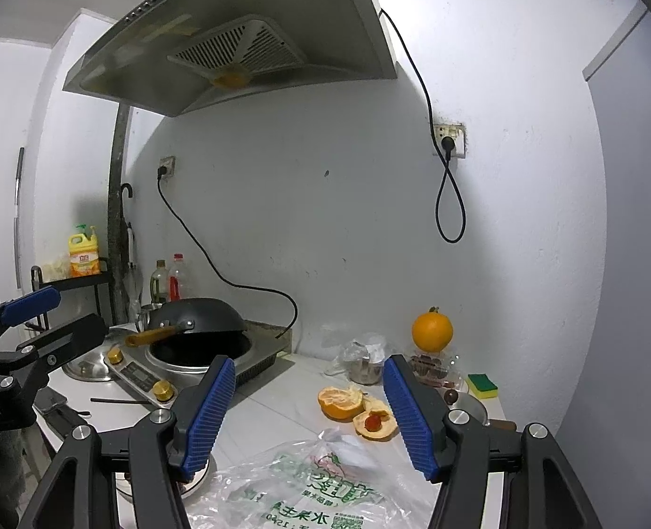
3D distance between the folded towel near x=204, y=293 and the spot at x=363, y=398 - Can't see any folded towel.
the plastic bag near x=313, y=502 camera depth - 12.4 inches.
